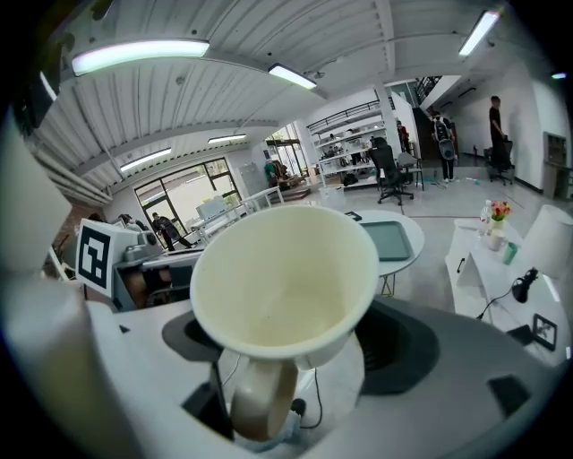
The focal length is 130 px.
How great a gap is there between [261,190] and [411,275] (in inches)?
216.19

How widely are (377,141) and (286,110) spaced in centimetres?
313.0

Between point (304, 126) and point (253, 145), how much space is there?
242.2 cm

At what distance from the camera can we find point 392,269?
323 mm

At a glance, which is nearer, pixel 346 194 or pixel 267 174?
pixel 346 194

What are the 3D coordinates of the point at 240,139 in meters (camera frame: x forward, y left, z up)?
(4.454, 1.937, 3.396)

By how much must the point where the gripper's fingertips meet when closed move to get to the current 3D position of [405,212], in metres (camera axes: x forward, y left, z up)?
(1.576, -1.732, 0.297)

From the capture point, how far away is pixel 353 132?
274.6cm

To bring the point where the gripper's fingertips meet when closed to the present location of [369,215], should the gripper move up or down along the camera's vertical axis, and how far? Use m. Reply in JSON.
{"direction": "up", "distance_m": 0.119}

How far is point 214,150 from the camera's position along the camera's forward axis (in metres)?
4.206

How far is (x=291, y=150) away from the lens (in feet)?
18.224

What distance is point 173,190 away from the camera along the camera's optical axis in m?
3.579

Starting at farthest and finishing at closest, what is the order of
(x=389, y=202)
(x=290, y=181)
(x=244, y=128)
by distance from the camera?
1. (x=290, y=181)
2. (x=244, y=128)
3. (x=389, y=202)

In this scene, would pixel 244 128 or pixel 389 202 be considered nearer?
pixel 389 202

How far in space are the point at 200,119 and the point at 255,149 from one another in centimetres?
309.1

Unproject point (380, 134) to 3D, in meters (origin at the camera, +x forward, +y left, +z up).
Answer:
(2.654, -2.283, 2.370)

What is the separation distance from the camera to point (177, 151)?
3.019m

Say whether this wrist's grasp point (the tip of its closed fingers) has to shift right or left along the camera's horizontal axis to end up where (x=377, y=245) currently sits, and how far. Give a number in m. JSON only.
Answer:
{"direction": "right", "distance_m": 0.317}

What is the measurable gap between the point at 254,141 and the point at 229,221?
423.0cm

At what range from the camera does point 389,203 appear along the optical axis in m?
2.081

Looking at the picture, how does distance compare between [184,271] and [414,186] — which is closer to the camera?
[184,271]

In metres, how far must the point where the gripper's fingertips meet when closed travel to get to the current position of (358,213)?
0.724

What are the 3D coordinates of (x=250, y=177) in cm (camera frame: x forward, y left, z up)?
(502.4, 160.7, 197.9)

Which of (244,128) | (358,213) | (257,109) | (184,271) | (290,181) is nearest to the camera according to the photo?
(184,271)

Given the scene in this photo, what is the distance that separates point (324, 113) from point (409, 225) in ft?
23.121

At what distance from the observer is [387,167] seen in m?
1.777

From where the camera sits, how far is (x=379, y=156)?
1.778 metres
